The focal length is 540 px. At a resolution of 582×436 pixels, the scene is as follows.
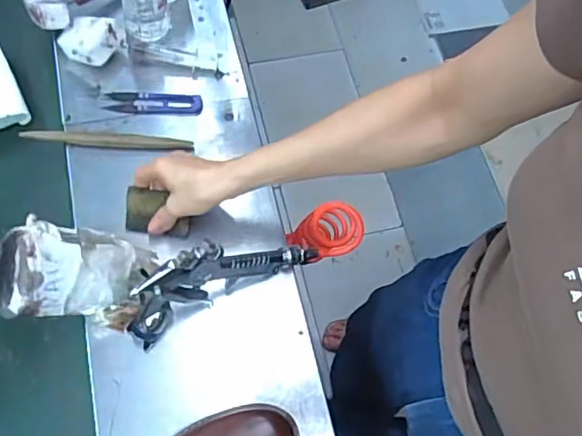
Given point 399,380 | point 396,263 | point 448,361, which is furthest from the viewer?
point 396,263

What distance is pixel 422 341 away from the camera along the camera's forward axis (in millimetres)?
481

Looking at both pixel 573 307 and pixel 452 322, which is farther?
pixel 452 322

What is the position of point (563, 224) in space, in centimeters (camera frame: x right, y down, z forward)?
(13.6, 0.3, 27.1)

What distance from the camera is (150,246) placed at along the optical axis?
0.611 m

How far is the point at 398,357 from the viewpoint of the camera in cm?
54.3

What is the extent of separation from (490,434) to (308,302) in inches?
42.16

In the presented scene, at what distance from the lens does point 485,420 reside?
1.292ft

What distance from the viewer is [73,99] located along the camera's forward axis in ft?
2.214

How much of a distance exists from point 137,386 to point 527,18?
48.2 cm

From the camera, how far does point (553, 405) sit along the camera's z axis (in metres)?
0.296

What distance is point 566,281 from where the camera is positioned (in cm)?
26.9

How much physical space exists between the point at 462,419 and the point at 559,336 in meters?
0.161

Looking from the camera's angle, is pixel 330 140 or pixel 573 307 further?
pixel 330 140

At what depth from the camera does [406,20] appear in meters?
1.842

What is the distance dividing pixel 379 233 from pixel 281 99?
0.650 m

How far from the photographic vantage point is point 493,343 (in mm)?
367

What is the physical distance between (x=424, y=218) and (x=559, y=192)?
1.241 m

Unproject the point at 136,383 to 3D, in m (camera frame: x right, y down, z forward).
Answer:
(-0.159, 0.171, 0.559)

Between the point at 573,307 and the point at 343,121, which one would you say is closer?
the point at 573,307

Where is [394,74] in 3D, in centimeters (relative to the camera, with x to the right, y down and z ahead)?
(33.9, -47.1, 177.6)

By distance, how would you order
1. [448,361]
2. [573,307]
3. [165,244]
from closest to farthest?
[573,307], [448,361], [165,244]

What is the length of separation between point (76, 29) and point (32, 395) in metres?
0.435
